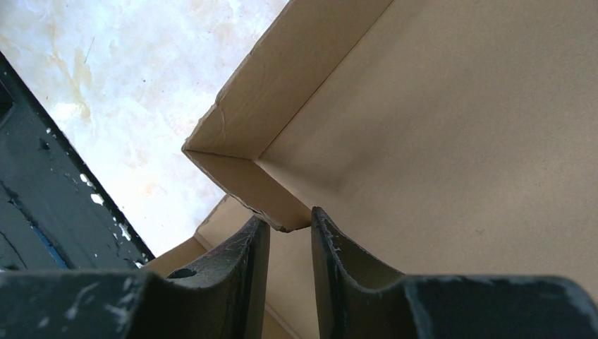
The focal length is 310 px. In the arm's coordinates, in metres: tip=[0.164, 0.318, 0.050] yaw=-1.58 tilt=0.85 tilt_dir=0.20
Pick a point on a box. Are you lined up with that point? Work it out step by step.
Box: pixel (459, 141)
Where the gripper would land if lowered vertically: (291, 213)
Gap right in the image ~ 0.084 m
Gap up in the image ~ 0.037 m
Image right, in the arm's axes = (cos(yaw), sin(yaw)) = (cos(-1.58), sin(-1.58)) = (-0.009, -1.000)
Image up, in the arm's axes = (-sin(yaw), cos(yaw)) = (1.000, -0.009)
Move = gap right * image right + gap up * image up = 0.084 * (-0.009, -1.000) + 0.037 * (1.000, -0.009) = (0.036, -0.084) m
Target = tip + move = (0.164, 0.318) + (0.036, -0.084) = (0.200, 0.234) m
Distance to move = sqrt(0.036**2 + (-0.084)**2) = 0.091 m
Lined up (within 0.02 m)? 0.091 >= 0.02, so no
